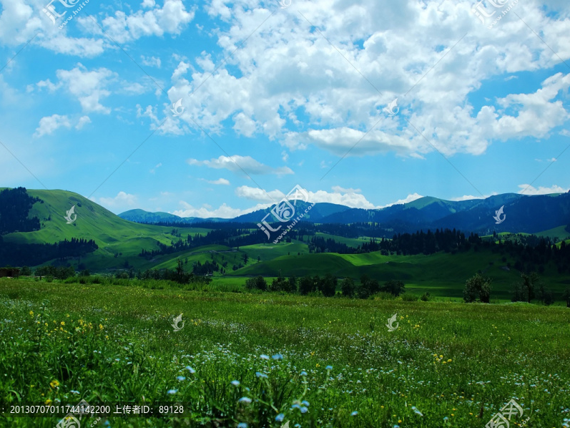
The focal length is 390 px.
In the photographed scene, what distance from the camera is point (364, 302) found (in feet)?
120

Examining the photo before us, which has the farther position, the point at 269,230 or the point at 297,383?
the point at 269,230

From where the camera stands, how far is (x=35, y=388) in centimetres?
589

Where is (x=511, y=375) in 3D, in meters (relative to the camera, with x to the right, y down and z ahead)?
(6.21, 4.43, 10.65)

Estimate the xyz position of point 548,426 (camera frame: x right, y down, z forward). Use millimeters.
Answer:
(4530, 3659, 6666)

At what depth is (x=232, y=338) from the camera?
14.0 meters

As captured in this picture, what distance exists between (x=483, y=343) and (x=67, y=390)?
1542 centimetres

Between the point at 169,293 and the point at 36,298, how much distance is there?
13.1 metres

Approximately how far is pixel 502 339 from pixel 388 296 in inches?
1306

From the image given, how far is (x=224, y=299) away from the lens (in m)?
33.2

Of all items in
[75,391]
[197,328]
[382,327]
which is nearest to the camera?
[75,391]

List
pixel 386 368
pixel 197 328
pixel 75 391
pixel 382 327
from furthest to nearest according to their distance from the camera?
1. pixel 382 327
2. pixel 197 328
3. pixel 386 368
4. pixel 75 391

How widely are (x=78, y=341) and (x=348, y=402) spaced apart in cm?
518

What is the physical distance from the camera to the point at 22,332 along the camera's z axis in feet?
33.1

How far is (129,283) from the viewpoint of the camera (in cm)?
4726

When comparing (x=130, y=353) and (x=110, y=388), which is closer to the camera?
(x=110, y=388)

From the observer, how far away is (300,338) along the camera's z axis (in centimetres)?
1514

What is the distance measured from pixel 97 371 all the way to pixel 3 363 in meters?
1.55

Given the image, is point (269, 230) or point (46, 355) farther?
point (269, 230)

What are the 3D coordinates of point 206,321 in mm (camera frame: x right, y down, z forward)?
(-3656, 5026, 18114)

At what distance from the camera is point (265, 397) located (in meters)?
5.10

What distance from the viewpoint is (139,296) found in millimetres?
30150

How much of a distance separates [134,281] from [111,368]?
44884 millimetres
